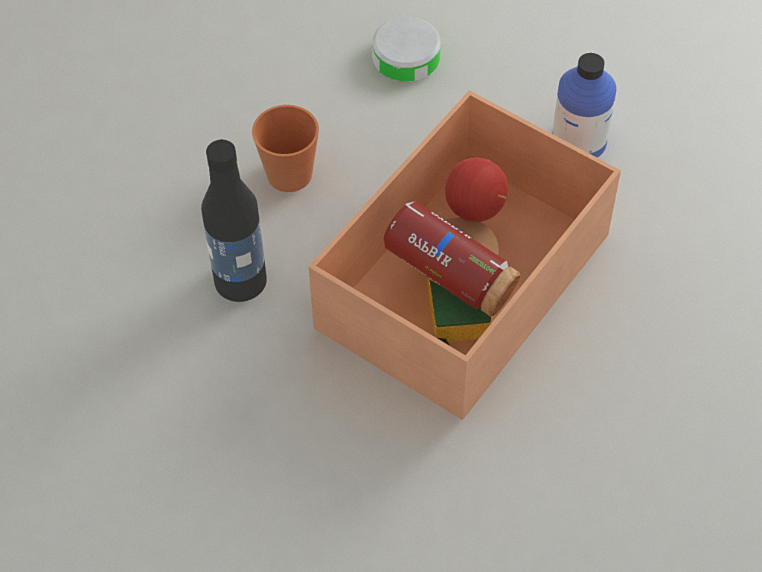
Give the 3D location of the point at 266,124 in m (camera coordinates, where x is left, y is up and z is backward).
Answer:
(0.133, 0.189, -1.756)

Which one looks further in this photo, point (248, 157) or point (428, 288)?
point (248, 157)

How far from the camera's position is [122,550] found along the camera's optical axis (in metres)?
1.527

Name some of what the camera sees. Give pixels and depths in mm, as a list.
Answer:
- bottle (232,228): 1580 mm
- jar (451,258): 1589 mm

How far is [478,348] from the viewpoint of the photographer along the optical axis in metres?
1.521

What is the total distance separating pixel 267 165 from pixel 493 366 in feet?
1.195

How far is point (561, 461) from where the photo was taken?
1579 mm

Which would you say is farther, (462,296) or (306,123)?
(306,123)

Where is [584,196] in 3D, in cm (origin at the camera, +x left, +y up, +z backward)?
(-23.1, 10.1, -170.9)

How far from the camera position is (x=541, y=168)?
1.721 m

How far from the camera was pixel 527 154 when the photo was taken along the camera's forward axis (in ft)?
5.637

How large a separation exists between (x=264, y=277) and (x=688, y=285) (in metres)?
0.479

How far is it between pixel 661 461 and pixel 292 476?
15.20 inches

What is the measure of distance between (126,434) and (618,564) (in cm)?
53.0

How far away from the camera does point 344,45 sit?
191.2cm

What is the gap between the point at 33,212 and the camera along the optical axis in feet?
5.801

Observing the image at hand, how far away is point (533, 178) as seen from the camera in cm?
174.5

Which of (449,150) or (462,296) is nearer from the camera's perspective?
(462,296)
